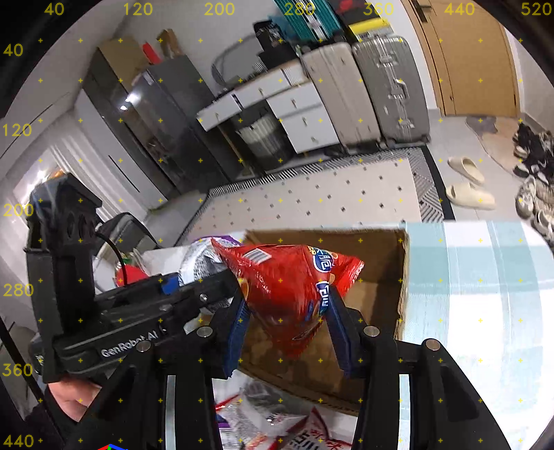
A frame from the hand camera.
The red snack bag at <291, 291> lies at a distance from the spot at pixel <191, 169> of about 2.52 m.
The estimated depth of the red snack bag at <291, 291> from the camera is 0.11 m.
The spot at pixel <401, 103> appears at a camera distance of 1.06 m.
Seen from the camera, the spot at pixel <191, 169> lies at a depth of 2.21 m.
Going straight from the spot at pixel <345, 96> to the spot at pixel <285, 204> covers 0.89 m.
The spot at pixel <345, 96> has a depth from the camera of 1.17 m.
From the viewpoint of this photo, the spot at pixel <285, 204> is 1.47 m away.
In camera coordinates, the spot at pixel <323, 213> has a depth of 1.24 m.
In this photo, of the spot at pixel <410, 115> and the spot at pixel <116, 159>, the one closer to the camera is the spot at pixel <410, 115>.
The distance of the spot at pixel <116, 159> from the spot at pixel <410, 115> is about 3.83 m.
